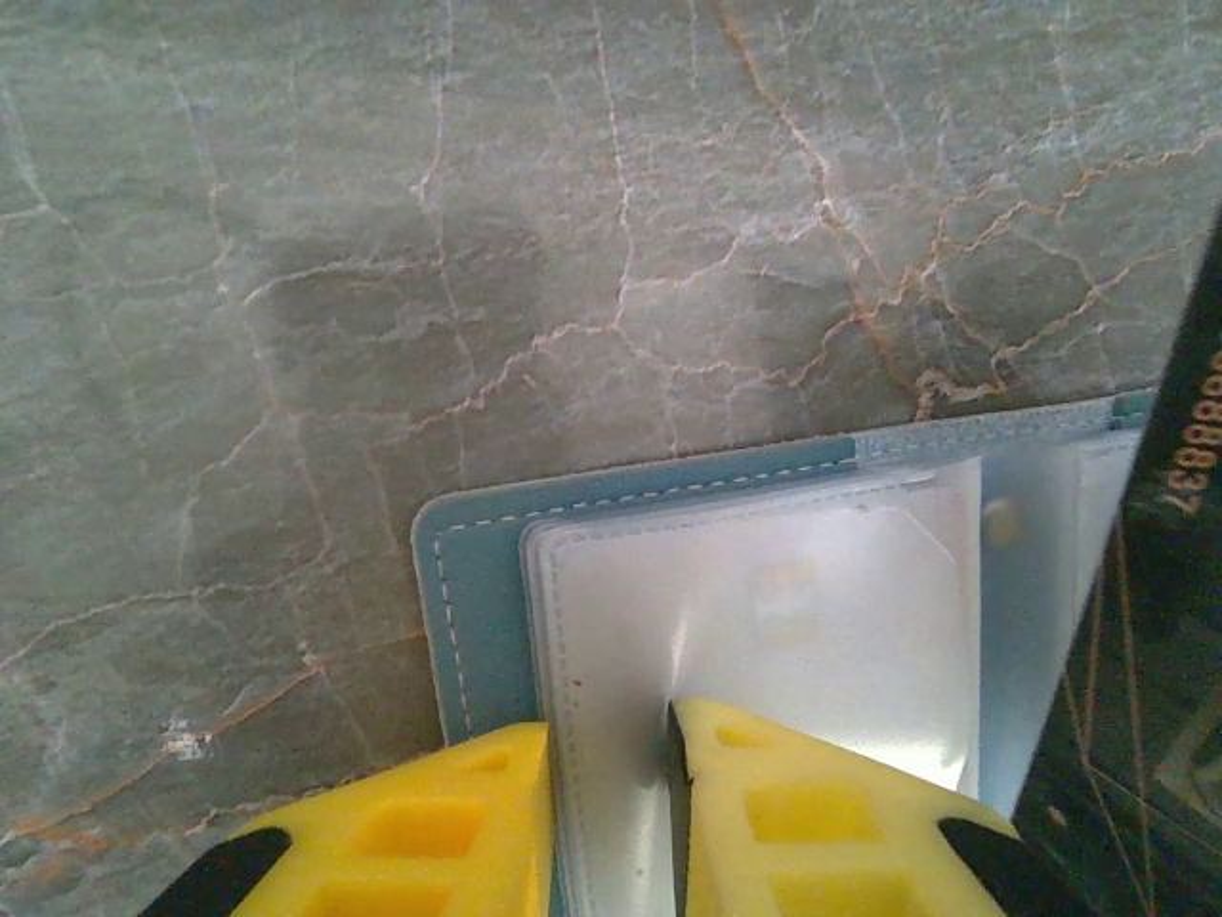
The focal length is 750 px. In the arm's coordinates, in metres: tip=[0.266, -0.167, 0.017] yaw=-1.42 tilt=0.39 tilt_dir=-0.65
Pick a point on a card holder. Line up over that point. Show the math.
Card holder: pixel (468, 575)
Going straight down, the gripper lands at: (602, 722)
Offset right in the picture ≈ -0.015 m
Offset up in the picture ≈ 0.020 m
Picture right, in the arm's axes = (cos(yaw), sin(yaw)) = (cos(-1.42), sin(-1.42)) = (0.150, -0.989)
Picture up, in the arm's axes = (-sin(yaw), cos(yaw)) = (0.989, 0.150)
Move = offset right × picture right + offset up × picture up = -0.015 × (0.150, -0.989) + 0.020 × (0.989, 0.150) = (0.018, 0.018) m
Target = tip + move = (0.266, -0.167) + (0.018, 0.018) = (0.284, -0.149) m
Distance to move = √(0.018² + 0.018²) = 0.025 m
Lined up already (within 0.02 m)? 0.025 ≥ 0.02, so no
